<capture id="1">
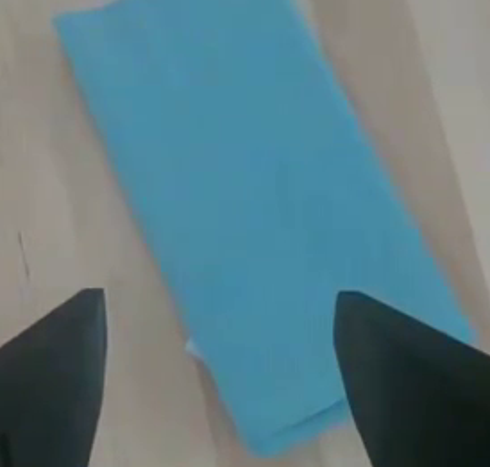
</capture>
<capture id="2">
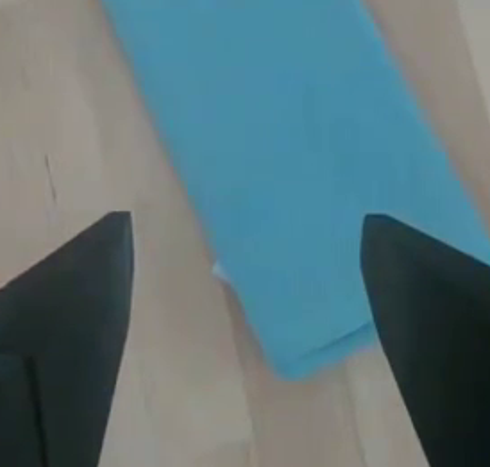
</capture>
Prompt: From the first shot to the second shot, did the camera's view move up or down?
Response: down

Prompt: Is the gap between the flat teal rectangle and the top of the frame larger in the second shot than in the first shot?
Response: no

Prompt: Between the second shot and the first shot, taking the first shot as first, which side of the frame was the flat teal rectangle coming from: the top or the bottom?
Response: the bottom

